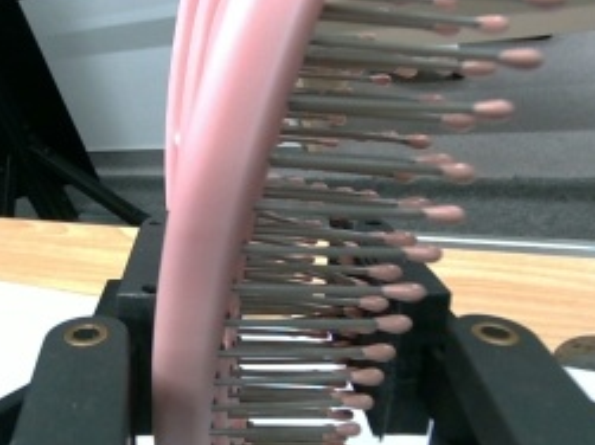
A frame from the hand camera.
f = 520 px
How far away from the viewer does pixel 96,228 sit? Around 462 millimetres.
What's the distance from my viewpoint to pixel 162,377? Around 65 millimetres.
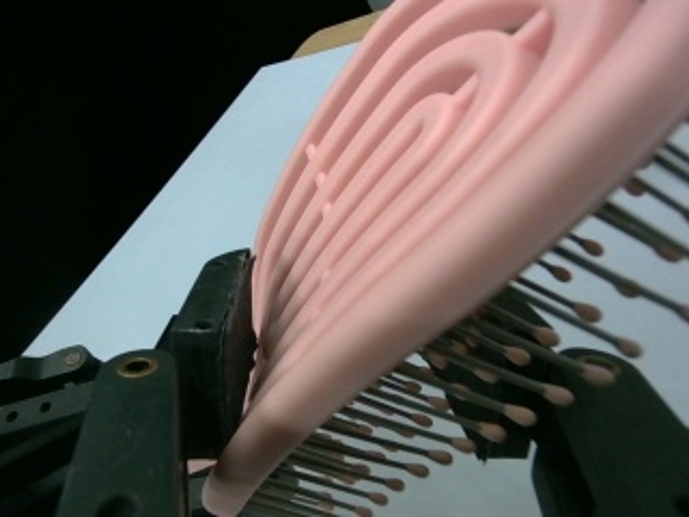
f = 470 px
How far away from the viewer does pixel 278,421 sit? Around 74 millimetres.
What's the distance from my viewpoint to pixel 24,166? Around 975 millimetres.
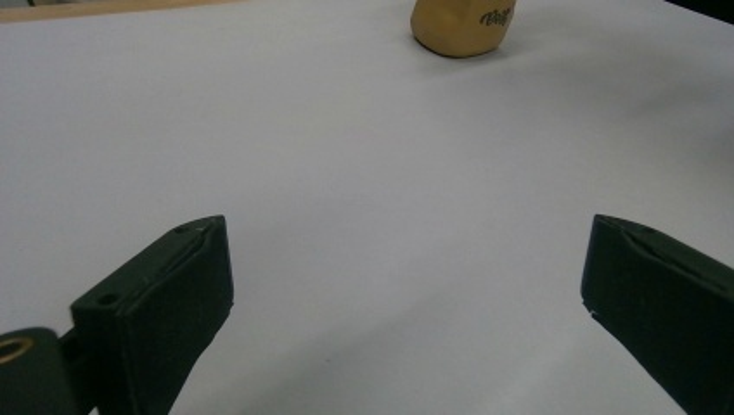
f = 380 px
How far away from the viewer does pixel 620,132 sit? Around 257 millimetres.
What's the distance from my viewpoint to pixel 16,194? Around 167 millimetres.
